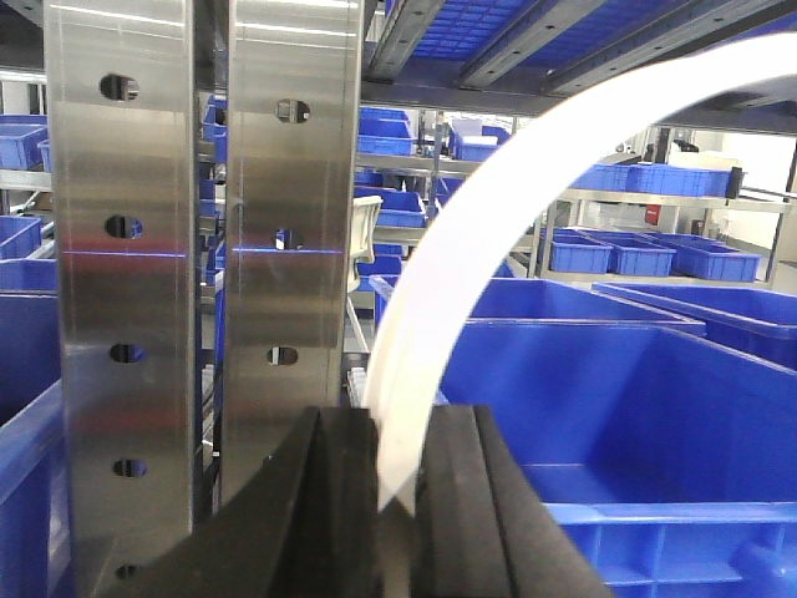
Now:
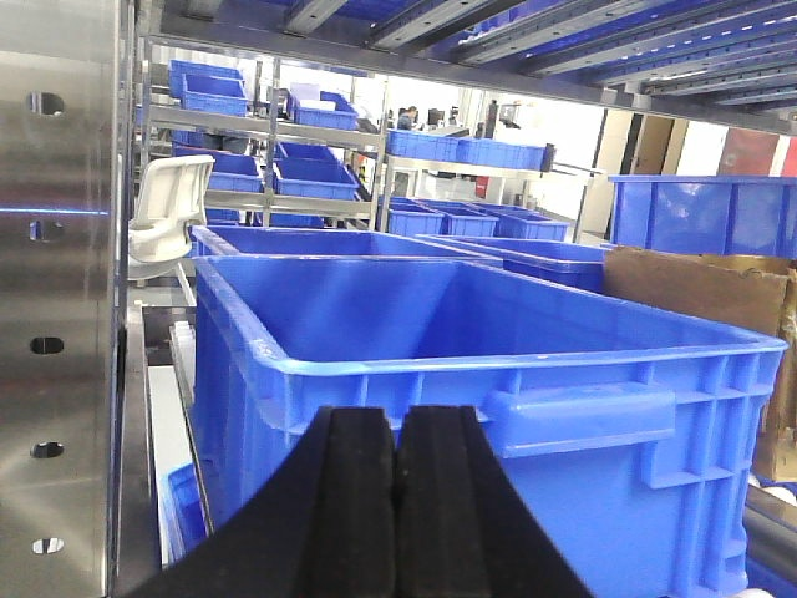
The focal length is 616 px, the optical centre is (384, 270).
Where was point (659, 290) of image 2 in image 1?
out of view
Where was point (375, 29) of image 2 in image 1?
[553, 75]
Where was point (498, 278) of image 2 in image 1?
[709, 352]
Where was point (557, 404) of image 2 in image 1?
out of view
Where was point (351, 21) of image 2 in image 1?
[528, 70]
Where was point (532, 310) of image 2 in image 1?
[754, 396]
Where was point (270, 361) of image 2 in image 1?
hidden
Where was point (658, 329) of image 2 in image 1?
out of view
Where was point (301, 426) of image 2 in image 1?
hidden
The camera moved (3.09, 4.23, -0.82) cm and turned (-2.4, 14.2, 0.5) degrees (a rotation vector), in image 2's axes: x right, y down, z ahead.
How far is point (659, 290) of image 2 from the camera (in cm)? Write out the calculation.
In image 1: out of view, so can't triangulate
Depth by eye ~ 75.4 cm
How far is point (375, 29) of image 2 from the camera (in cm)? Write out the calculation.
In image 1: (553, 75)
Lens distortion: small
Corrected for the turn = (553, 75) rotated by (2.4, -14.2, -0.5) degrees = (396, 53)
Parallax in y = 53 - 29 = 24 px
Pixels from centre = 53 - 270 = -217 px
Depth = (focal length * move down - pixels from centre * move ahead) / parallax = (616 * 4.23 - (-217) * (-0.82)) / 24 = (2605.68 - 177.94) / 24 = 2427.74 / 24 = 101.2 cm
